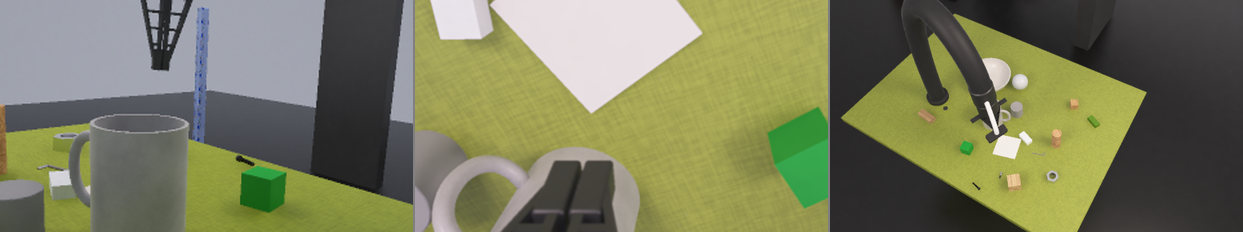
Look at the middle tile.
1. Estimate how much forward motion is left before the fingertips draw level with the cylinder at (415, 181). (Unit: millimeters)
About 98mm along the axis.
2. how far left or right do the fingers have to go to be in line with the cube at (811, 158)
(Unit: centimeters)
Roughly 10.0cm right for the cube at (811, 158).
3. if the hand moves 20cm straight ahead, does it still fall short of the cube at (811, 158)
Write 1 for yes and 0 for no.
0
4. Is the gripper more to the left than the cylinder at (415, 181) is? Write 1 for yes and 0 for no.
0
